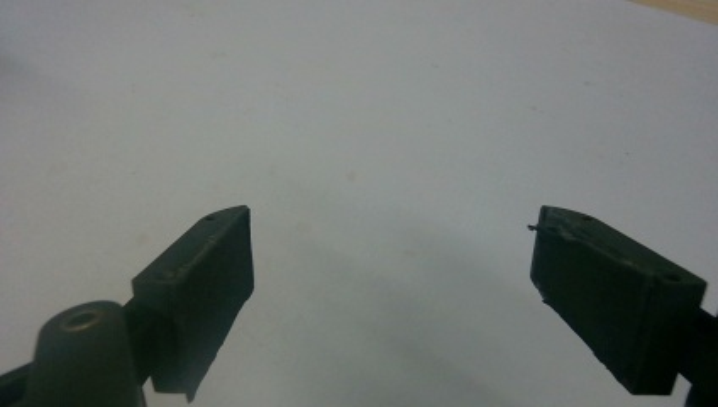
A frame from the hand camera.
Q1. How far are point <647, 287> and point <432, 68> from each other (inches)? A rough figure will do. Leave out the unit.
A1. 9

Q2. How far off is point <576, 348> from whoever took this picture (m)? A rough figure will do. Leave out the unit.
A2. 0.17

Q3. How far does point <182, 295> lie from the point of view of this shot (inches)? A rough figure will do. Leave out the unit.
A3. 3

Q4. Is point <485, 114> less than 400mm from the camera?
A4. yes

